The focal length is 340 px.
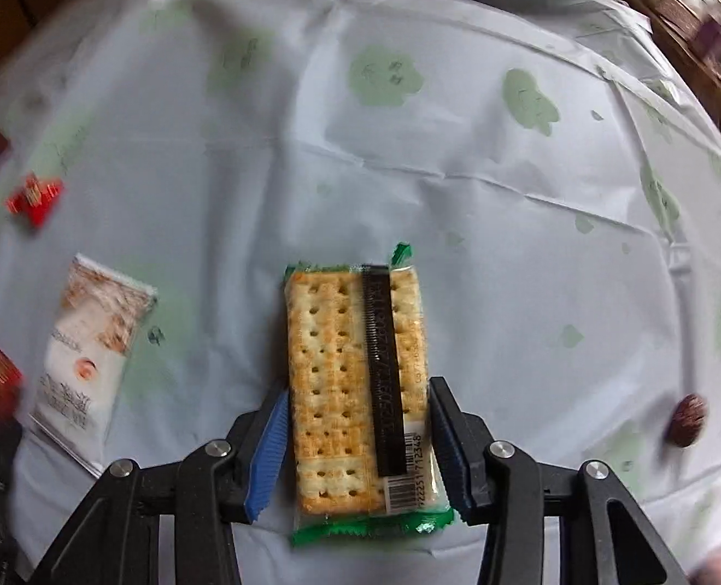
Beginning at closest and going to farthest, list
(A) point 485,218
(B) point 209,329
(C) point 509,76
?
(B) point 209,329 → (A) point 485,218 → (C) point 509,76

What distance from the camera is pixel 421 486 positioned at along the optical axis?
0.094 m

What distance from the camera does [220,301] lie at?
12.6 centimetres

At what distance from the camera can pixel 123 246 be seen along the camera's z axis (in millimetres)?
129

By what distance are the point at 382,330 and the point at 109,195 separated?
0.155 metres

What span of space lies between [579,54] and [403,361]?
1.062 feet

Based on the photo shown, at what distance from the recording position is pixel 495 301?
13.4 cm

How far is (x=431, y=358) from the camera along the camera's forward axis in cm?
12.6

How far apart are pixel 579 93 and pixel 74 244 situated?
346mm

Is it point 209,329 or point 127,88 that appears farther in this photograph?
point 127,88

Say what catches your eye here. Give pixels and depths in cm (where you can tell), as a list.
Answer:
- dark round candy [687, 419]
- green-edged cracker pack [356, 378]: 10.4 cm

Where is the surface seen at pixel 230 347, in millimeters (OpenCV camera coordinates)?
(-50, 21, 121)

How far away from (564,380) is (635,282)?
81 millimetres

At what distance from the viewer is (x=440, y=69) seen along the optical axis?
17.6cm

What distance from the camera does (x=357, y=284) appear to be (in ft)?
0.372

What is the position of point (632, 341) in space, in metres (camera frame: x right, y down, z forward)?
(0.142, 0.025, 0.132)

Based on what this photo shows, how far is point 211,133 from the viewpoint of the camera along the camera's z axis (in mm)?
149

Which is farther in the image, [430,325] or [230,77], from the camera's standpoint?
[230,77]
